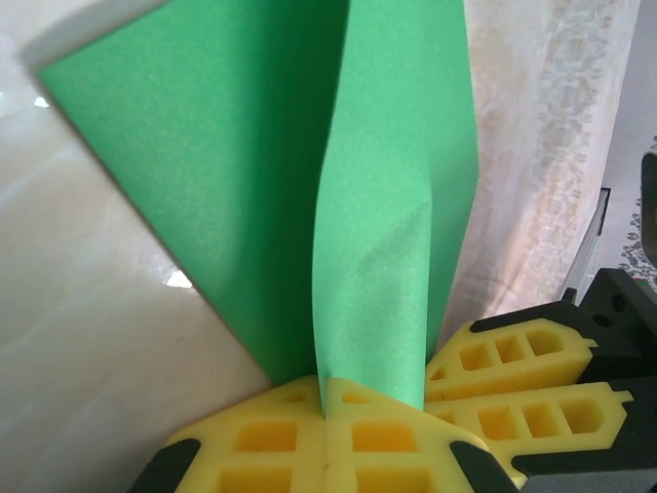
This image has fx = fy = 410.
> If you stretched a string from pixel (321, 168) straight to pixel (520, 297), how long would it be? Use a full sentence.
The real-world distance between pixel (321, 168) and pixel (520, 297) is approximately 0.240 m.
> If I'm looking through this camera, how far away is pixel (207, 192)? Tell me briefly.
The camera is separated from pixel (207, 192) by 0.062 m.
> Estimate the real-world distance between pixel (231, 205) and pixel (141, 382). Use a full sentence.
Measured in 3D, the distance from pixel (231, 205) to pixel (141, 382) is 0.031 m.
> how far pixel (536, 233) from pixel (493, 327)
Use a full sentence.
The real-world distance between pixel (536, 233) and pixel (493, 327) is approximately 0.156 m.
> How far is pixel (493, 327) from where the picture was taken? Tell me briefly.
In camera coordinates, pixel (493, 327) has a depth of 0.135 m.
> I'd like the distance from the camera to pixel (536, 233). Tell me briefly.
Pixel (536, 233) has a depth from the camera of 0.262 m.
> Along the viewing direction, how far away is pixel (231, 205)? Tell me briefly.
The camera depth at pixel (231, 205) is 0.066 m.
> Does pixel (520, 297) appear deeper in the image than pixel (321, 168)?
Yes.
